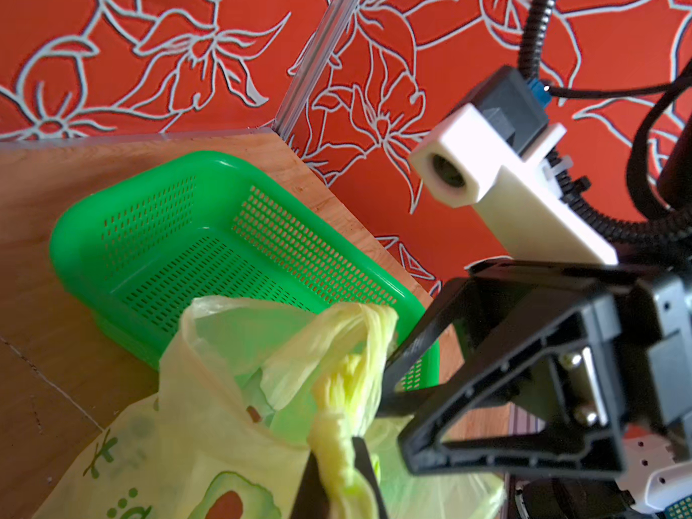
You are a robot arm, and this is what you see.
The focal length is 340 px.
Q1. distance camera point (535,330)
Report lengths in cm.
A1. 12.9 cm

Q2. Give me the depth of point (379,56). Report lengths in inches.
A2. 26.4 in

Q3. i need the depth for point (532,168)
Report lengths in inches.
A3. 5.6 in

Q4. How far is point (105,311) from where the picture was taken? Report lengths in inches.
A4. 9.5 in

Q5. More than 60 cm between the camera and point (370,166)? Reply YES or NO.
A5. YES

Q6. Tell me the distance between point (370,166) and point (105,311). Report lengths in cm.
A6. 60.3 cm

